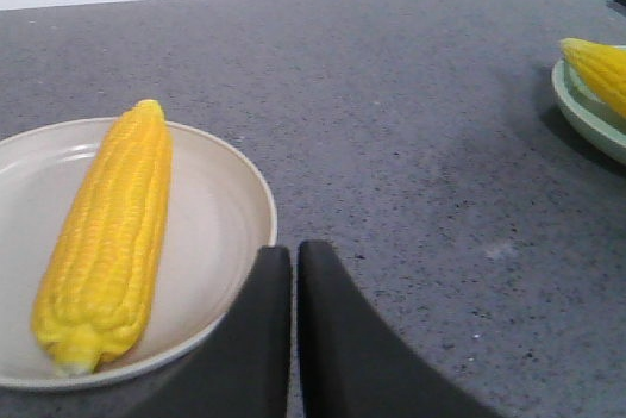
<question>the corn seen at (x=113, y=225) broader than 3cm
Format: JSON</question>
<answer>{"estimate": true}</answer>
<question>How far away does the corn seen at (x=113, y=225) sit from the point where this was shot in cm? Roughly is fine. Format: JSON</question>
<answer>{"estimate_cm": 28}</answer>
